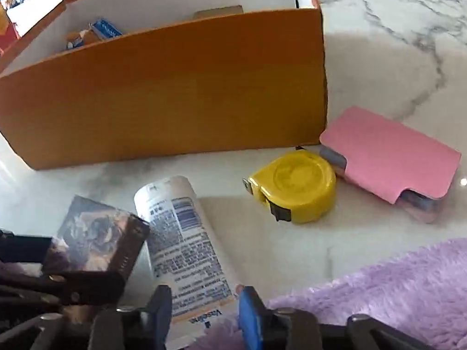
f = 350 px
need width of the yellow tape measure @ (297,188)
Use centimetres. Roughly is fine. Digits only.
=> 5
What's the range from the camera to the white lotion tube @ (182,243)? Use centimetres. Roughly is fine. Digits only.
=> 22
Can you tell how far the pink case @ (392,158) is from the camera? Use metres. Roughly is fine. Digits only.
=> 0.22
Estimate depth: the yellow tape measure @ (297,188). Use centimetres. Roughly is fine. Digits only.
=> 22
